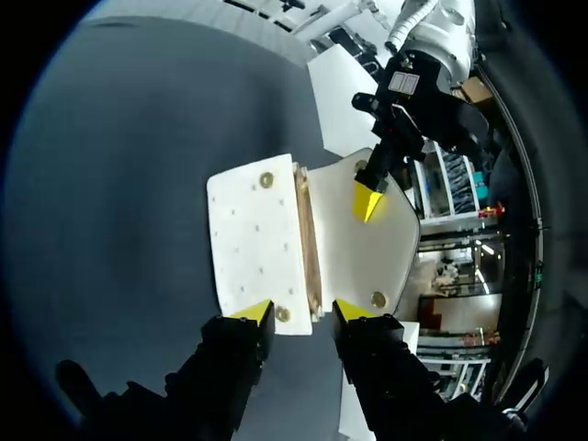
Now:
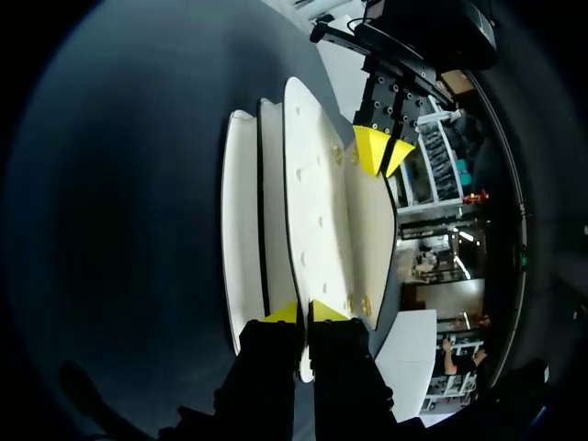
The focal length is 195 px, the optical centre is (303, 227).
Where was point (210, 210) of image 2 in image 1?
[207, 242]
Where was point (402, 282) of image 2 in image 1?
[420, 294]
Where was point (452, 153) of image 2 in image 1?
[469, 165]
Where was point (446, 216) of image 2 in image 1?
[467, 229]
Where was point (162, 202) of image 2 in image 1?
[183, 238]
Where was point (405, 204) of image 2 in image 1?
[422, 216]
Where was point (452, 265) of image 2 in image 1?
[473, 278]
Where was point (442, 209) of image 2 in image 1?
[463, 222]
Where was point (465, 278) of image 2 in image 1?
[484, 293]
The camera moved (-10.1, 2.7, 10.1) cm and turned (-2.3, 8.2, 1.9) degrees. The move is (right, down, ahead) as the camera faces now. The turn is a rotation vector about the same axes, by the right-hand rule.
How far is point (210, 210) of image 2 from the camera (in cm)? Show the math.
In image 1: (207, 242)
Lens distortion: too large to triangulate
Estimated depth ≈ 12.1 cm
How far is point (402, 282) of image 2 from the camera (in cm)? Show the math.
In image 1: (420, 294)
Lens distortion: too large to triangulate
Estimated depth ≈ 352.2 cm
